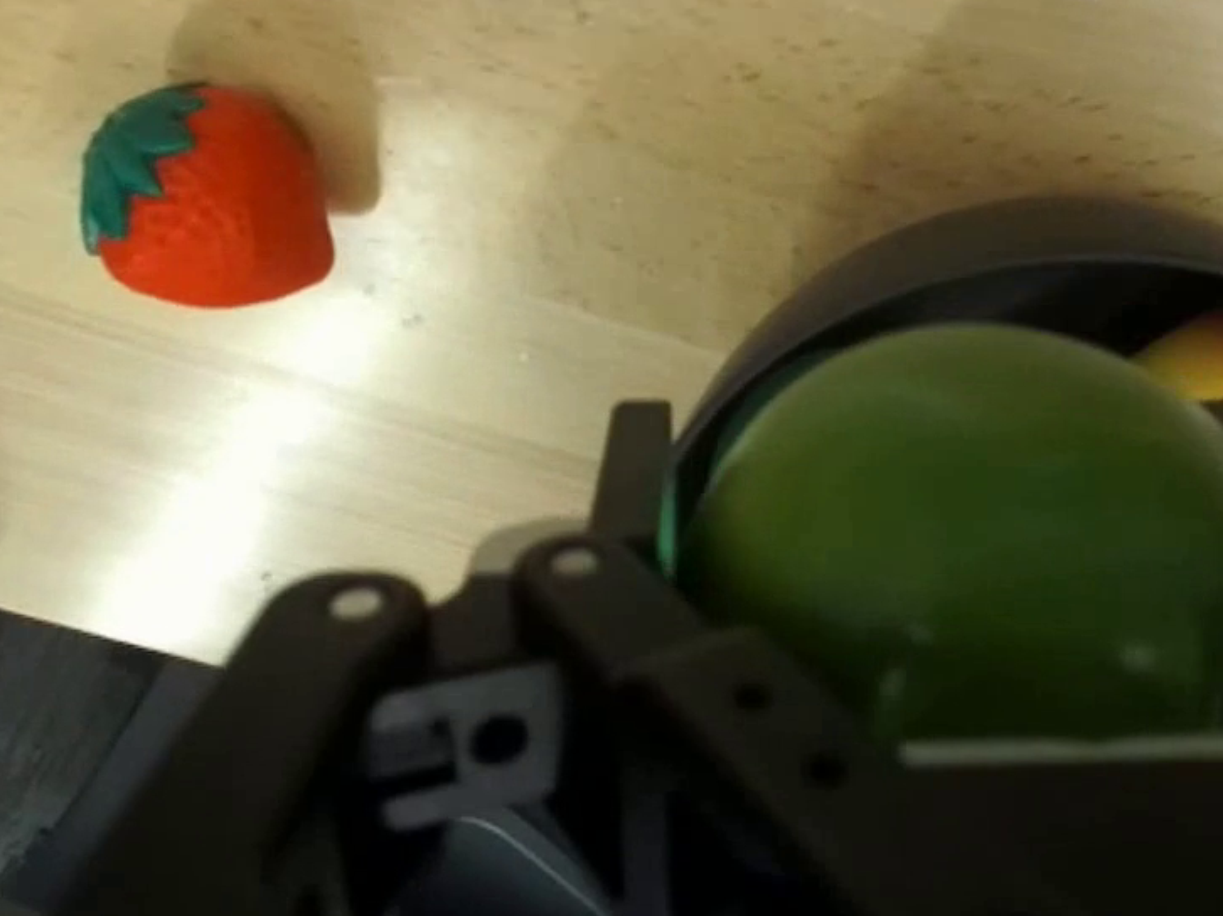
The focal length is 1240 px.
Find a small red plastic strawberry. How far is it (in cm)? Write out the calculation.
Pixel: (231, 207)
Edges: (186, 85), (216, 307)
Size in the image = √((216 - 186)² + (307 - 85)²) = 224 px
True size ≈ 4.4 cm
Distance from the camera = focal length × true size / size in the image = 1240 × 4.4 / 224 = 24.4 cm
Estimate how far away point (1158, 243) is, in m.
0.20
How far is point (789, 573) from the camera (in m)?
0.12
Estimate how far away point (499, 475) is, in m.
0.32
